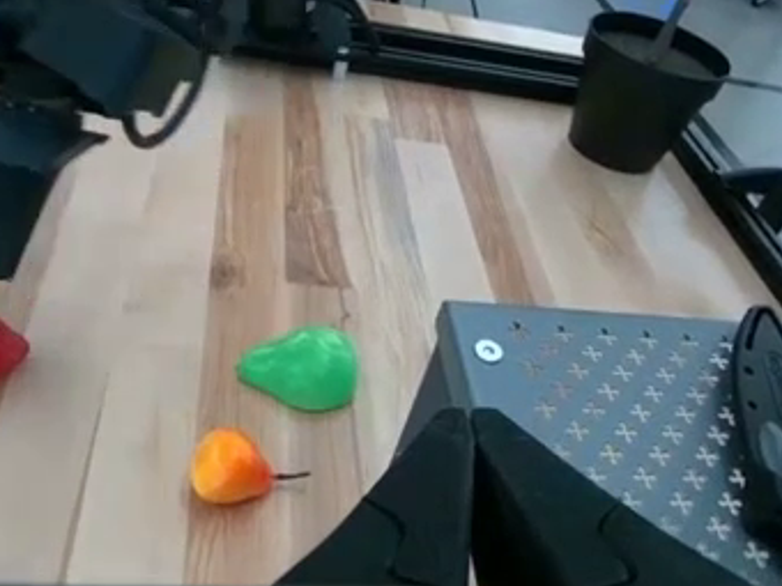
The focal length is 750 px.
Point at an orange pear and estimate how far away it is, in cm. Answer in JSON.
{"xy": [228, 465], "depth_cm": 31.4}
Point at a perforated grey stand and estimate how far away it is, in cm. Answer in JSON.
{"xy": [629, 391], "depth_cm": 23.5}
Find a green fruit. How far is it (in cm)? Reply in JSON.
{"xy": [300, 368], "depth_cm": 37.4}
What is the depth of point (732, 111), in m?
3.065
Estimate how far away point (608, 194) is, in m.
0.607
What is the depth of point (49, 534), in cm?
29.9
